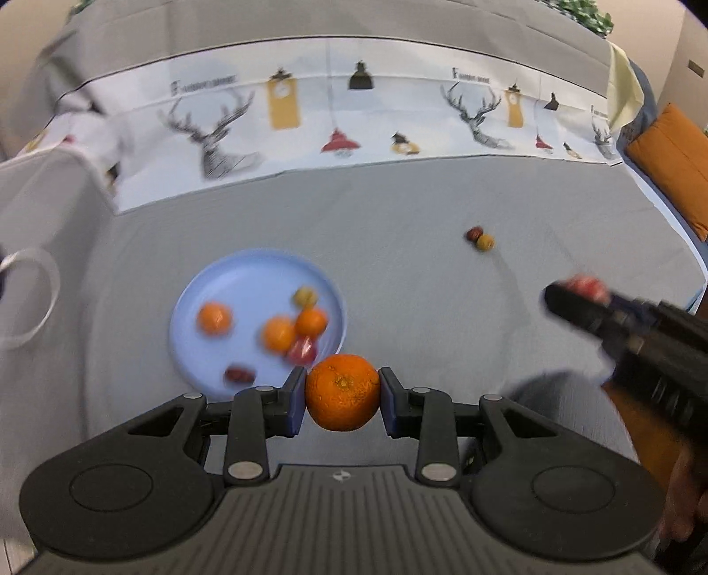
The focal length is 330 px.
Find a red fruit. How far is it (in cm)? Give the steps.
Position in the image: (303, 352)
Endpoints: (294, 365), (313, 340)
Apparent span = √((313 - 294)² + (365 - 340)²) = 31 px
Real span ≈ 3.2 cm
Distance = focal length · real span / apparent span = 330 · 3.2 / 31 = 34.1 cm
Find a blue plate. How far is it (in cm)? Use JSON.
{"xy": [256, 282], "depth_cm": 39.6}
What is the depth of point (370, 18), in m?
0.493
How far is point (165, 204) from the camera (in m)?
0.487
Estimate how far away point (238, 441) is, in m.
0.070
